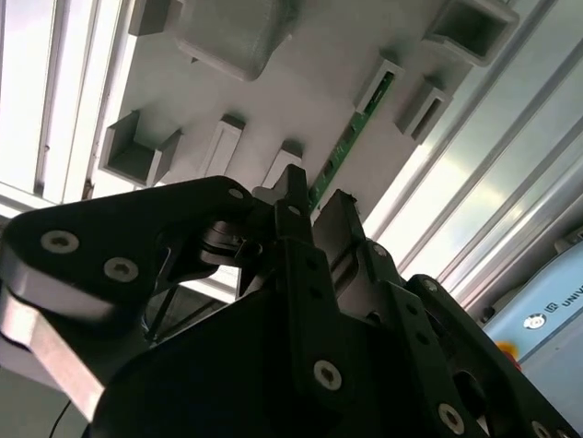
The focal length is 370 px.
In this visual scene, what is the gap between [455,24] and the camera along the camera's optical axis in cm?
22.1

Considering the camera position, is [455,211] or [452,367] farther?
[455,211]

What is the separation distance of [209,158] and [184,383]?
0.729 ft

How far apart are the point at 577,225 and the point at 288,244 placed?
1.023 ft

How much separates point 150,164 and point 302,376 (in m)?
0.24

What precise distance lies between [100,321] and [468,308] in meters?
0.36

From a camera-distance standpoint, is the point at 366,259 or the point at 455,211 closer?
the point at 366,259

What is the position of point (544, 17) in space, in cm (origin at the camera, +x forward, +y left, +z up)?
(22.5, -15.8, 12.6)

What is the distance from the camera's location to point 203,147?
0.896ft

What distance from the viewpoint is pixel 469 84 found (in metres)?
0.25

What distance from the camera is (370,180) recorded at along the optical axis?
0.925ft

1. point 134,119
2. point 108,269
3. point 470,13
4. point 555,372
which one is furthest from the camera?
point 555,372

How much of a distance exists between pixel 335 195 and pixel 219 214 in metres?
0.07

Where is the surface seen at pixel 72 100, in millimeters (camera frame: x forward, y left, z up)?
(268, 163, 89)

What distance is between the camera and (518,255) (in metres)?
0.32

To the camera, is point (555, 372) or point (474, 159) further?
point (555, 372)

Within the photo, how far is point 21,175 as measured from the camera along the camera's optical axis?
30.3 cm

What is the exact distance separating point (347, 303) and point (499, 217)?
240mm

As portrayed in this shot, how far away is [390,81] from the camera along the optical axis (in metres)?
0.23

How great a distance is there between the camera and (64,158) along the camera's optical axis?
0.29m

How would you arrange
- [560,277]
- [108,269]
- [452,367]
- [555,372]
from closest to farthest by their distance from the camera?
1. [108,269]
2. [452,367]
3. [560,277]
4. [555,372]

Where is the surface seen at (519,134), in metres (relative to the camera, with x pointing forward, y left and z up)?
(0.264, -0.167, 0.062)

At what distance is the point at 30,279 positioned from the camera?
0.211 feet
